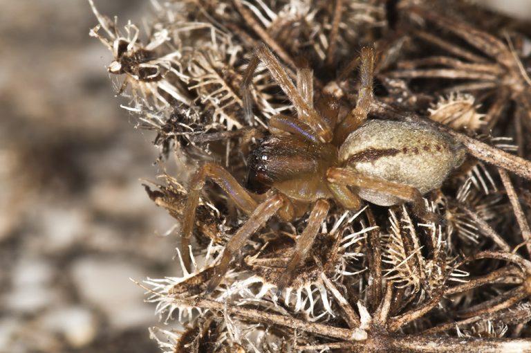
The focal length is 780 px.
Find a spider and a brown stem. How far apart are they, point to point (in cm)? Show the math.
Spider: at (324, 163), depth ≈ 3.1 cm
Brown stem: at (373, 262), depth ≈ 2.8 cm
Difference across the image ≈ 0.4 cm
Depth difference = 3.1 - 2.8 = 0.3 cm
Total distance = sqrt(difference across the image^2 + depth difference^2) = sqrt(0.4^2 + 0.3^2) = 0.5 cm
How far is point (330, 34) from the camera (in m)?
0.034
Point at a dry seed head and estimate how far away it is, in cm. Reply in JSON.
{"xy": [458, 112], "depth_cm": 3.1}
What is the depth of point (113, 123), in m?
0.041
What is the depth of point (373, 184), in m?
0.028
